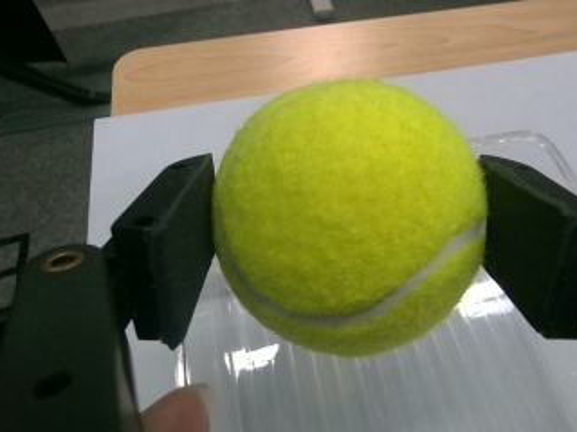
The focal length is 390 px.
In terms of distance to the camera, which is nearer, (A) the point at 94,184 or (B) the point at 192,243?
(B) the point at 192,243

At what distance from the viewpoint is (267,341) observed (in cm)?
19.4

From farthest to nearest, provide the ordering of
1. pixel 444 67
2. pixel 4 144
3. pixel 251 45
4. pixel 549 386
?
pixel 4 144, pixel 251 45, pixel 444 67, pixel 549 386

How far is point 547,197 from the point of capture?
0.07m

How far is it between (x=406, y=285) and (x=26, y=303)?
0.06 metres

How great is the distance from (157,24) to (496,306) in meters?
1.56

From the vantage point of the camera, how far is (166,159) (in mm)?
264

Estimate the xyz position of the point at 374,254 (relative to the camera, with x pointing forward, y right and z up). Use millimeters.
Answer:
(65, 14, -7)

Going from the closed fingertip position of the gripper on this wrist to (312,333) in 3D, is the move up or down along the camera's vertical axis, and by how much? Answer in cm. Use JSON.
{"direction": "down", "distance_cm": 2.7}

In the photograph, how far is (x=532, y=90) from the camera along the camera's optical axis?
0.28 meters

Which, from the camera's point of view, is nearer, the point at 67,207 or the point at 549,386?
the point at 549,386

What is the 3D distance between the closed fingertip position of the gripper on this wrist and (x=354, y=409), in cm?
11.8

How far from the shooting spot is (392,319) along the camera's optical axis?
71mm

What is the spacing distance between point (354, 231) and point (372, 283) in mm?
10

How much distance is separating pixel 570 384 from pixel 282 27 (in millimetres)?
1465

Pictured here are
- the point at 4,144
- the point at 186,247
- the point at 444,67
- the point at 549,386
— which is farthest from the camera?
the point at 4,144

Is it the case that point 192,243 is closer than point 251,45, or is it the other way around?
point 192,243

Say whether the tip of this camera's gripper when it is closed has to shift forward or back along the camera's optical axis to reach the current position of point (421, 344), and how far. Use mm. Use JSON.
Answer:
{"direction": "forward", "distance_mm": 82}

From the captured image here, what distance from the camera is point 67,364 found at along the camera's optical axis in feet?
0.17

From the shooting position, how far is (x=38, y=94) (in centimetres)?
128.9

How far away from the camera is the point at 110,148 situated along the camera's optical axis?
0.27m

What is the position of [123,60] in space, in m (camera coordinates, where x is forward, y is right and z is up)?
(0.347, -0.141, 0.134)

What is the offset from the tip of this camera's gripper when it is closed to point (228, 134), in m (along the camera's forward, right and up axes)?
(0.165, -0.054, 0.052)

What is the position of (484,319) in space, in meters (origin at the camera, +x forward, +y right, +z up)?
(0.194, 0.101, -0.054)

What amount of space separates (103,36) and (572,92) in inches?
59.90

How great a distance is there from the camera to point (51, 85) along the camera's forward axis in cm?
116.8

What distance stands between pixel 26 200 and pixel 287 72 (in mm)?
1023
